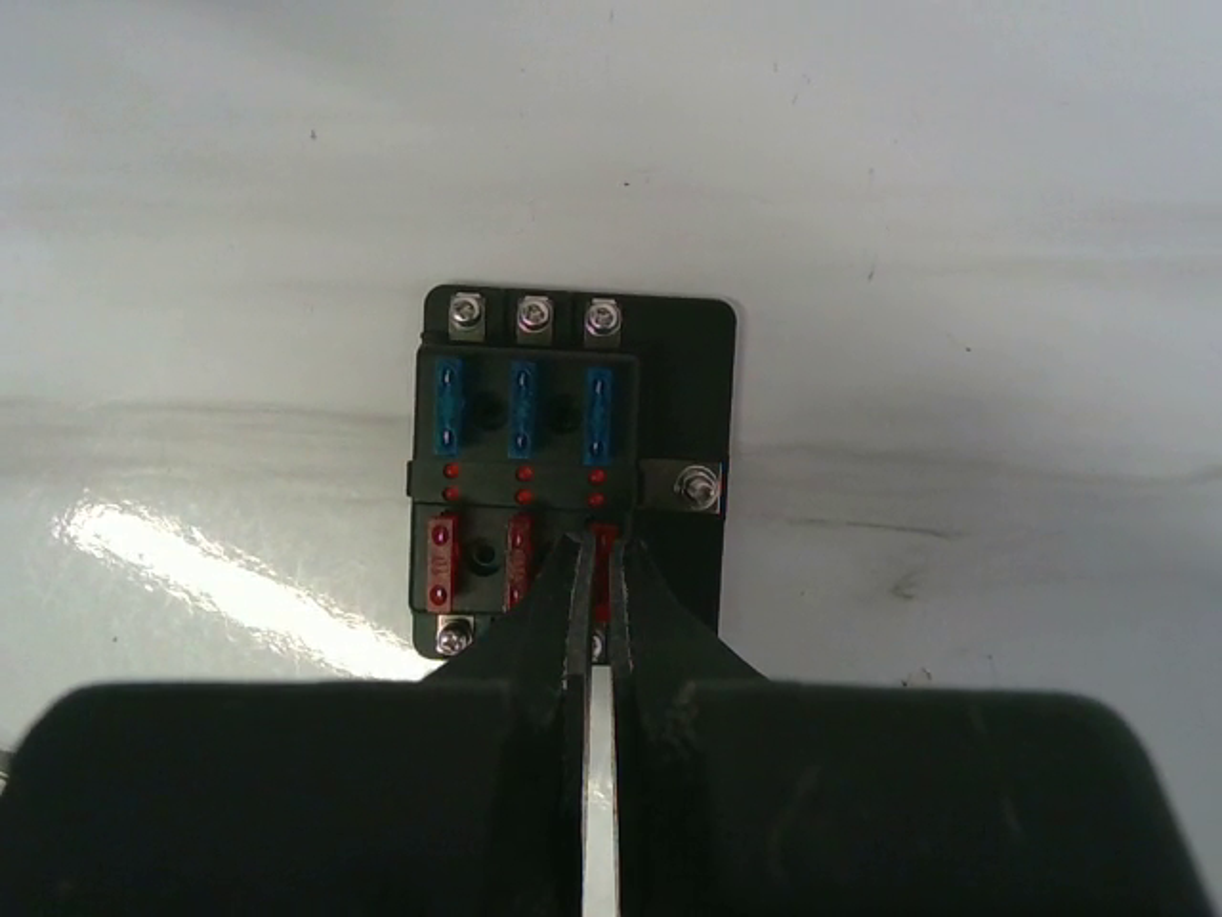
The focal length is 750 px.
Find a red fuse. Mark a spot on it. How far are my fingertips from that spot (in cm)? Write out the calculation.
Where the fingertips would meet: pixel (587, 554), depth ≈ 14.9 cm
Red fuse: pixel (443, 526), depth ≈ 15.8 cm
Ahead = object depth - fingertip depth = 15.8 - 14.9 = 0.9 cm
Right of the fingertips ≈ -3.1 cm
Down from the fingertips ≈ -0.5 cm
Distance = sqrt(ahead^2 + right^2 + down^2) = sqrt(0.9^2 + (-3.1)^2 + (-0.5)^2) = 3.3 cm
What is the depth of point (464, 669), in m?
0.082
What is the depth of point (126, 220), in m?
0.168
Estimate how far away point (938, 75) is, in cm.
17.2
